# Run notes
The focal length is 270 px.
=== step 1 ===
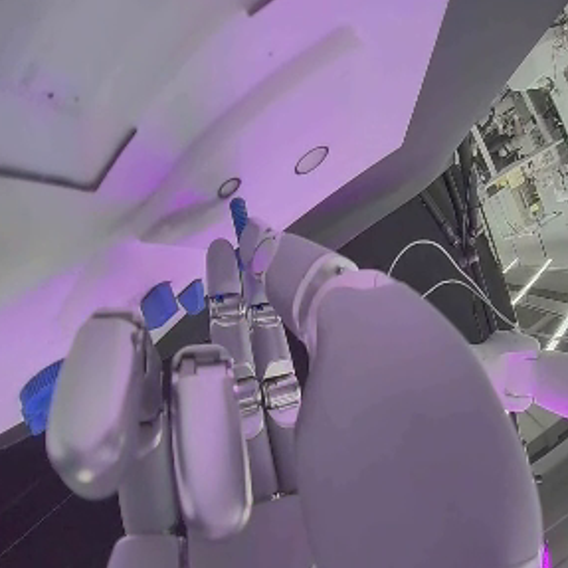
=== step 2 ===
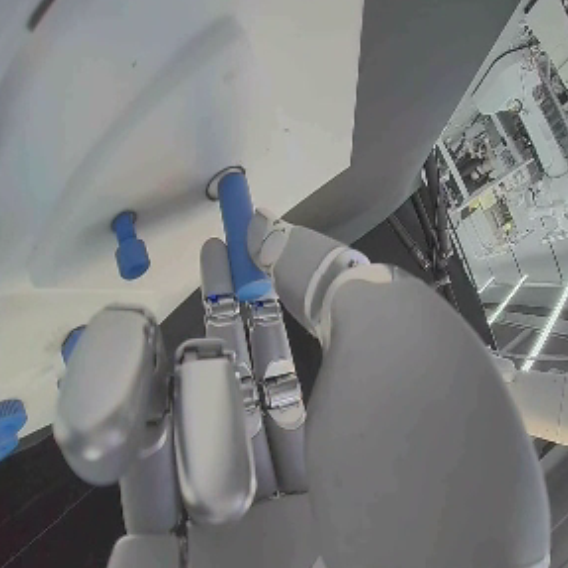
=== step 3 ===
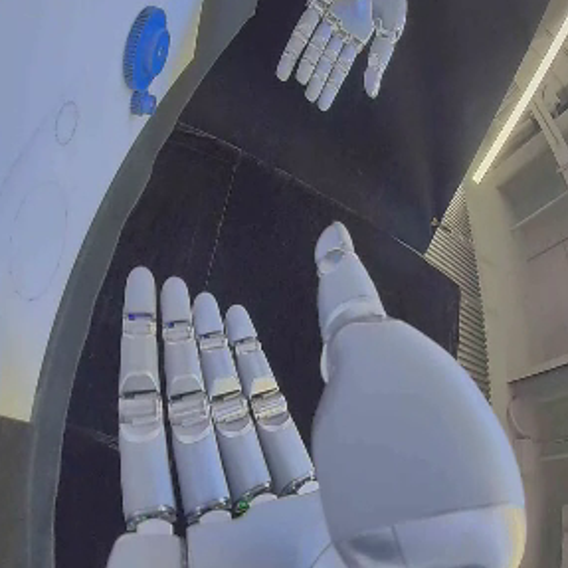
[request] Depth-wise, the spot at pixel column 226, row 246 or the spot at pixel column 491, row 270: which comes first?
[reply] the spot at pixel column 226, row 246
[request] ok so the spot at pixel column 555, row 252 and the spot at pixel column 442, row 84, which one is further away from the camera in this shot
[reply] the spot at pixel column 555, row 252
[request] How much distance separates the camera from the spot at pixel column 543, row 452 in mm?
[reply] ~1153 millimetres
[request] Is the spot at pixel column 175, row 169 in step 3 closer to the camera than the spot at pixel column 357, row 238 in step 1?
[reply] no
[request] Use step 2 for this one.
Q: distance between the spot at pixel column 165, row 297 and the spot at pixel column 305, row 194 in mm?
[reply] ~134 millimetres
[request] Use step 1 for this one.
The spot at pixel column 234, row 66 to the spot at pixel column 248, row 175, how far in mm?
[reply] ~58 millimetres
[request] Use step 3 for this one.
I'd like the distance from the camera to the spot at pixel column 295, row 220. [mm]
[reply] ~978 millimetres
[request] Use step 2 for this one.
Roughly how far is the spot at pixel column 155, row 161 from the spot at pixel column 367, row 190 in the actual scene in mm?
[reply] ~285 millimetres
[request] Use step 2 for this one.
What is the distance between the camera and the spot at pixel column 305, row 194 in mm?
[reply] ~225 millimetres
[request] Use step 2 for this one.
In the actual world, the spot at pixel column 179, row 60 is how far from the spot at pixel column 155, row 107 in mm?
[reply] ~14 millimetres
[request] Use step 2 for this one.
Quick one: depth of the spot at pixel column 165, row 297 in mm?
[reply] ~209 millimetres
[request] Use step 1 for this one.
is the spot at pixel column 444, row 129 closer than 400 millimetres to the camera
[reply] yes
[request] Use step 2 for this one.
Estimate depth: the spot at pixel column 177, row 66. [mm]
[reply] ~71 millimetres
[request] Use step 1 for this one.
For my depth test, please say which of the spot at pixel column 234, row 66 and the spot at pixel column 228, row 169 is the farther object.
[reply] the spot at pixel column 228, row 169
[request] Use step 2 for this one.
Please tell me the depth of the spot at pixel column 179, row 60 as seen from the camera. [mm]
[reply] ~70 millimetres
